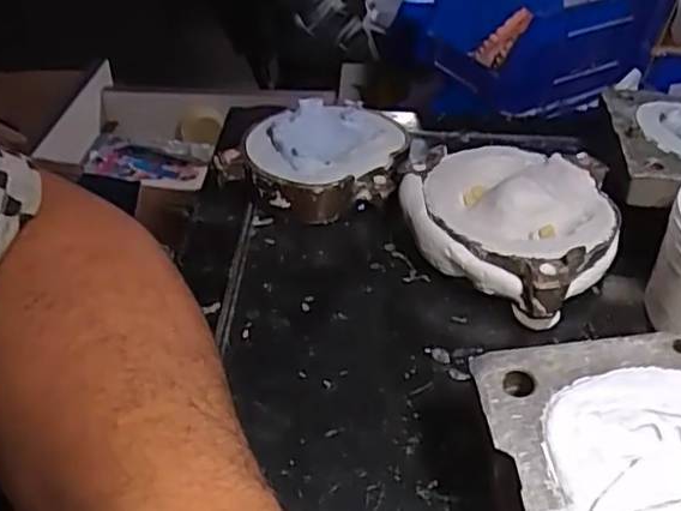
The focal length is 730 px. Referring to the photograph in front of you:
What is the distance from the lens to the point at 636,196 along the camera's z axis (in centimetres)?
37.8

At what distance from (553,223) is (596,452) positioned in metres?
0.158

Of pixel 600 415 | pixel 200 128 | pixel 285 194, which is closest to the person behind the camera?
pixel 600 415

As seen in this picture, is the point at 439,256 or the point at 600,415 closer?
the point at 600,415

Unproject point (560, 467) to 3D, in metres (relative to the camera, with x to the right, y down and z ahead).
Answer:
(0.067, 0.064, 0.221)

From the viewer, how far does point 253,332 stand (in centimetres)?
33.6

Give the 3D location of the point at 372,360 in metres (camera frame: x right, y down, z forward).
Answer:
(0.014, 0.047, 0.324)

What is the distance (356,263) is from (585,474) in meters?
0.187

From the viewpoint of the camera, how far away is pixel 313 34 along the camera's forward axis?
1389 mm

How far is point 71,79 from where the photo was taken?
3.632 ft

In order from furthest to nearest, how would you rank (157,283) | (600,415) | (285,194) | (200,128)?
(200,128)
(285,194)
(157,283)
(600,415)

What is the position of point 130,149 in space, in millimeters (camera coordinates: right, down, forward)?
(-297, -150, 1026)

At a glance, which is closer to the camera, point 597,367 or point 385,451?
point 597,367

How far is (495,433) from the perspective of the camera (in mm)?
232

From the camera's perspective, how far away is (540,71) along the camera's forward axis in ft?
1.727

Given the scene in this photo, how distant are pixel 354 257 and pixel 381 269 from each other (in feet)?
0.070

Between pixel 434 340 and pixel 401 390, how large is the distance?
0.036m

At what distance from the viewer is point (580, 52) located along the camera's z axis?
1.752 ft

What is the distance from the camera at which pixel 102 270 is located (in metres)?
0.258

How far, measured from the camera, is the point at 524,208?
36.2cm

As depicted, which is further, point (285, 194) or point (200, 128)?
point (200, 128)

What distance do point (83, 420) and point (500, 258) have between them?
0.205 m

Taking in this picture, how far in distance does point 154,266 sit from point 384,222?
0.172m
